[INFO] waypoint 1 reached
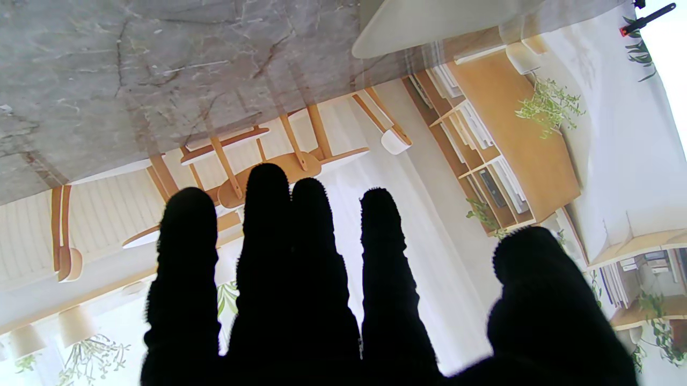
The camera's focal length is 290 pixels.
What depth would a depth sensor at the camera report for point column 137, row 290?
17.1 in, roughly.

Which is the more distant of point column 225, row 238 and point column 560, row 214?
Point column 560, row 214 is deeper.

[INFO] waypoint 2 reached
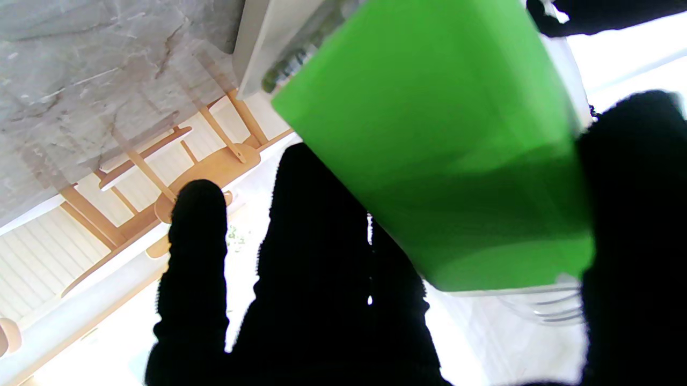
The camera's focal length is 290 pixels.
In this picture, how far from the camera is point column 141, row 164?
Close to 17.4 in.

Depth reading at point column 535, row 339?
25.3 in or so.

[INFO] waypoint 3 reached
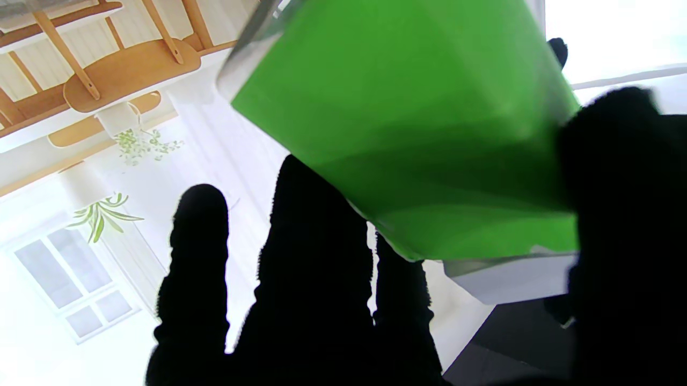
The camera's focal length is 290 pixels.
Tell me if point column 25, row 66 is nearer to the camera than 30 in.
yes

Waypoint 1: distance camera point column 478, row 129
It's about 22.3 in away.

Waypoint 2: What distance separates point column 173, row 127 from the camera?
It's roughly 18.1 in from the lens.

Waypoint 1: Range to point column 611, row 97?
Around 26.1 in.

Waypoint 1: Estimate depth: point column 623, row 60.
Depth: 27.7 in.

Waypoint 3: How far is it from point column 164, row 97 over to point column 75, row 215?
It's about 7.8 in.

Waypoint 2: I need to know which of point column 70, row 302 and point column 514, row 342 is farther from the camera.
I'd go with point column 514, row 342.

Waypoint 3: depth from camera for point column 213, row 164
Looks like 17.3 in.

